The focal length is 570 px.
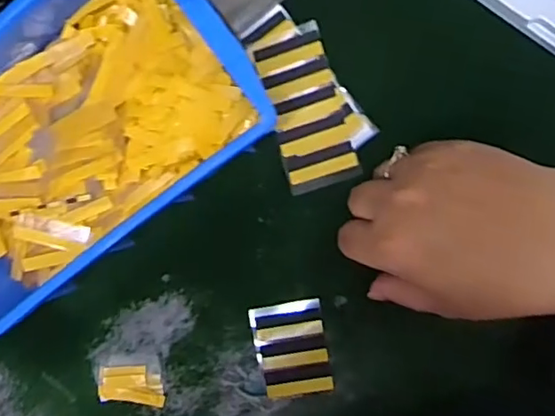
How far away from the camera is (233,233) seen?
347 millimetres

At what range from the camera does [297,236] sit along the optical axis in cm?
33.9

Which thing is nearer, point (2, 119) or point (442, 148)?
point (442, 148)

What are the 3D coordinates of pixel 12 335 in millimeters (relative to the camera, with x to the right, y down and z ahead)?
(-172, 83, 372)

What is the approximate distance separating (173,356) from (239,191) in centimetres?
11.0

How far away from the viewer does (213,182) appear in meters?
0.348

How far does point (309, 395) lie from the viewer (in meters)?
0.340

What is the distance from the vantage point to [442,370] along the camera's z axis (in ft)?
1.065

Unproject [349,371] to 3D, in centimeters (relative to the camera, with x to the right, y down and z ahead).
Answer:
(4.3, 9.6, 33.8)

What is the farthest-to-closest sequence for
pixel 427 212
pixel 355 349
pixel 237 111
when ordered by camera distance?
pixel 355 349 > pixel 237 111 > pixel 427 212

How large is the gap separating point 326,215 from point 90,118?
0.477 feet

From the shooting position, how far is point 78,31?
0.328 meters

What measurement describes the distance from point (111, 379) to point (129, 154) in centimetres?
14.3

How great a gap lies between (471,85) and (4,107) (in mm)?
289

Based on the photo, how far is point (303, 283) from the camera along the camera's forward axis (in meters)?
0.341

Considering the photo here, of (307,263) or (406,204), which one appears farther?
(307,263)

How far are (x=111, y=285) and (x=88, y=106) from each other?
0.367ft

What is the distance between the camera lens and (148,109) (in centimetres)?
31.6

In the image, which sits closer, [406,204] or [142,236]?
[406,204]

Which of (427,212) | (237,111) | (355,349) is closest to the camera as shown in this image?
(427,212)

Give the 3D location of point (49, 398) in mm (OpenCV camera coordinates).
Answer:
(-146, 122, 367)

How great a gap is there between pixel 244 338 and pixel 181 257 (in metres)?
0.062

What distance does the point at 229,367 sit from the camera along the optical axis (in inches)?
13.70
